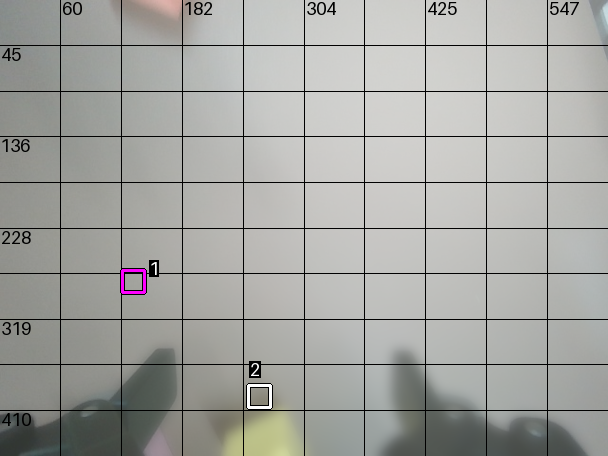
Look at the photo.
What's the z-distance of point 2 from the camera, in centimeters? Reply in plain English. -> The camera is 34.2 centimeters from point 2.
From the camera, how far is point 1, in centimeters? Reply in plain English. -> Close to 32.1 centimeters.
